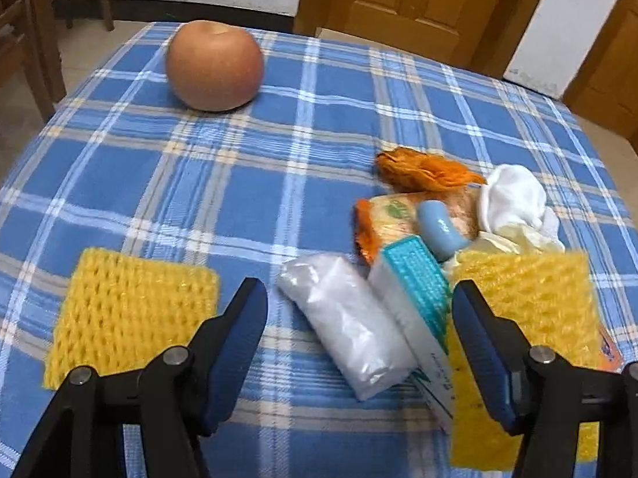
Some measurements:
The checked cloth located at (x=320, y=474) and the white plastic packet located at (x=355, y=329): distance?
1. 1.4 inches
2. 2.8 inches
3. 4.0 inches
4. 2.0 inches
2.
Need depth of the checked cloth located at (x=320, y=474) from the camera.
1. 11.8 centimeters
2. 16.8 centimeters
1.
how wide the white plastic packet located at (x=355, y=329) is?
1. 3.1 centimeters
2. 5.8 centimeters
1.
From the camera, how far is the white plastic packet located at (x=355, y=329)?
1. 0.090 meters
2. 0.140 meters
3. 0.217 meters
2.
